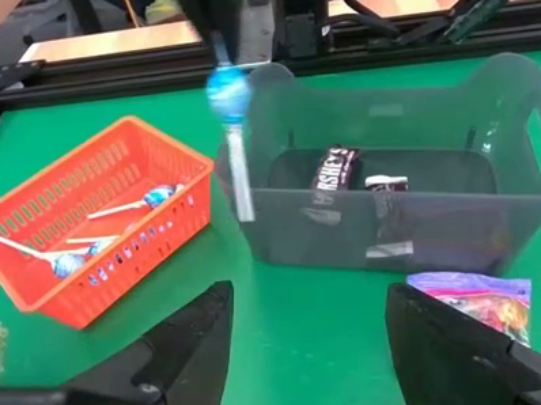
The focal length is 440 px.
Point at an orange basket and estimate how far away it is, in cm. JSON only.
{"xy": [131, 159], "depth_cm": 37.8}
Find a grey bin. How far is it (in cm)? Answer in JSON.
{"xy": [442, 136], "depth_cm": 34.8}
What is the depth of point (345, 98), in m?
0.343
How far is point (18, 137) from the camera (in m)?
0.477
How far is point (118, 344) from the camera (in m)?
0.293
